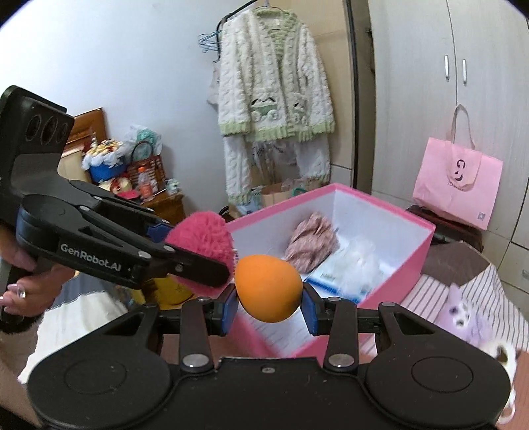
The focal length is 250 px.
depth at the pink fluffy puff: 16cm
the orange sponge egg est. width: 4cm
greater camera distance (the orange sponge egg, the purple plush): The purple plush
